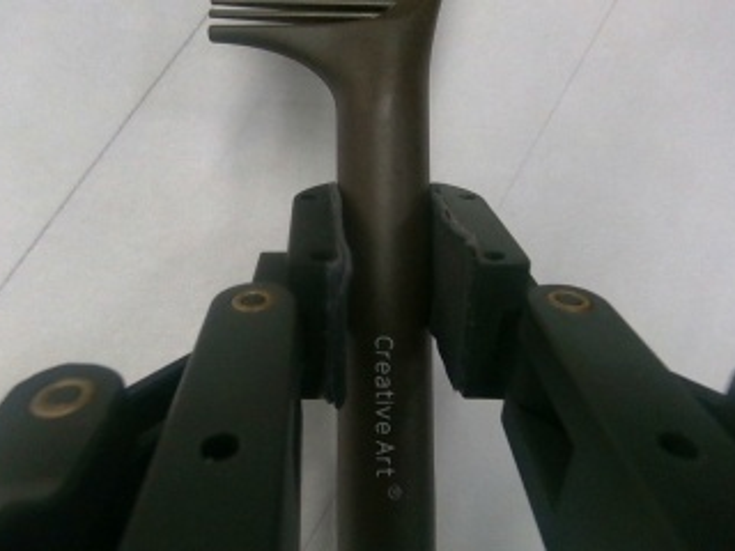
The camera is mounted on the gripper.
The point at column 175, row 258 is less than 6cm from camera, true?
no
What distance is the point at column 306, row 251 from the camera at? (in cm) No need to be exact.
8cm
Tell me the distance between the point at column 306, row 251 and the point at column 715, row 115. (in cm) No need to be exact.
14cm
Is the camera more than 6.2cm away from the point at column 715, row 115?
yes
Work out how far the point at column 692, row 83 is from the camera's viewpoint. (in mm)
152mm
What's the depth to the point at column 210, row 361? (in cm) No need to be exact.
6cm
